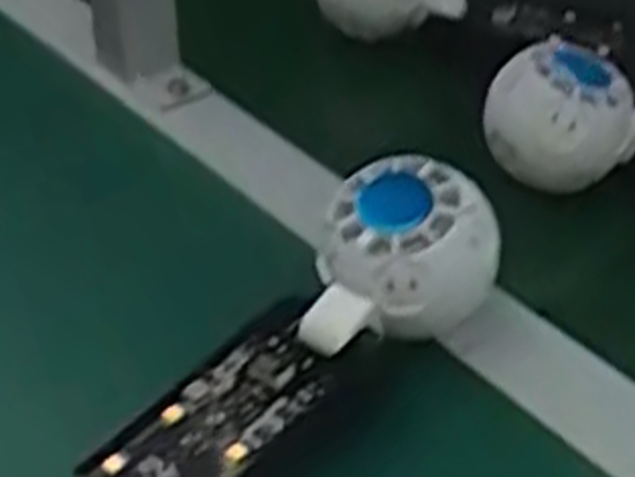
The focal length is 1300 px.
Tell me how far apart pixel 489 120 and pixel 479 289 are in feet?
0.41

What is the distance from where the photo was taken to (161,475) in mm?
398

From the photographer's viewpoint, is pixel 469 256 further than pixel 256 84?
No

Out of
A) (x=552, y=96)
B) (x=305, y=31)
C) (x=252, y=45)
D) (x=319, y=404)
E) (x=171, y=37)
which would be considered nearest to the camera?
(x=319, y=404)

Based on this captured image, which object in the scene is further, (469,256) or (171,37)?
(171,37)

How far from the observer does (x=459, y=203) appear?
45.2 centimetres

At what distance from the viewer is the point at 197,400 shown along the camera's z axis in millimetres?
420

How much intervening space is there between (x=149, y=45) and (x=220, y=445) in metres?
0.26

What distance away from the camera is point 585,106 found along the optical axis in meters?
0.55

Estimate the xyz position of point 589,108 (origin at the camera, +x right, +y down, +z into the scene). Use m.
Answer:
(0.116, -0.055, 0.546)

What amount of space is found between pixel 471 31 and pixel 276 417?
0.32 m

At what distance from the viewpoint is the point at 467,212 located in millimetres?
453

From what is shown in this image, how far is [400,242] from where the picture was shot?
441 mm

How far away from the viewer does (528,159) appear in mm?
545

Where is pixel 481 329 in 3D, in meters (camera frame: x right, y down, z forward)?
(0.062, 0.034, 0.485)

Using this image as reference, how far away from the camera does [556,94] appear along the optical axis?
0.55 meters

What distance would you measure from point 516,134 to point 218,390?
196 millimetres

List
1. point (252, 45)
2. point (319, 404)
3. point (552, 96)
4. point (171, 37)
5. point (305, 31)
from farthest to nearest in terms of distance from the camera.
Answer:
point (305, 31) > point (252, 45) > point (171, 37) > point (552, 96) > point (319, 404)

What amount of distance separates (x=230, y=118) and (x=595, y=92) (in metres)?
0.23

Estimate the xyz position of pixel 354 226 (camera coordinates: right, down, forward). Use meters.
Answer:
(0.013, -0.004, 0.454)

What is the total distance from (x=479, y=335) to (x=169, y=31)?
22.7 centimetres

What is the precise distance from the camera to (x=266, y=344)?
1.434ft

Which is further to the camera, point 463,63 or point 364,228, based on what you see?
point 463,63
